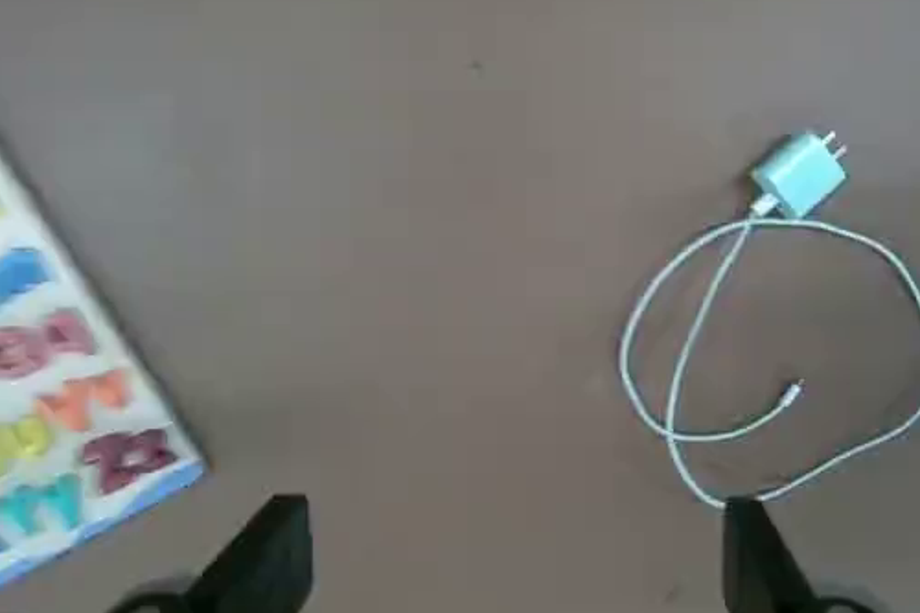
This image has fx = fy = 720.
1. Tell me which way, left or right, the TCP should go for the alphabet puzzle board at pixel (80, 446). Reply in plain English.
Measured against the claw, the alphabet puzzle board at pixel (80, 446) lies left.
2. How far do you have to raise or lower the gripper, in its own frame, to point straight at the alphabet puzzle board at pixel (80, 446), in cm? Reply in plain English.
The gripper's vertical error to the alphabet puzzle board at pixel (80, 446), expressed in its own frame, is 9.5 centimeters down.
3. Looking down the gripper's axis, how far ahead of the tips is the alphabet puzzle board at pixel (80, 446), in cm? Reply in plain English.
The axial distance from the jaws to the alphabet puzzle board at pixel (80, 446) is 28.3 centimeters.
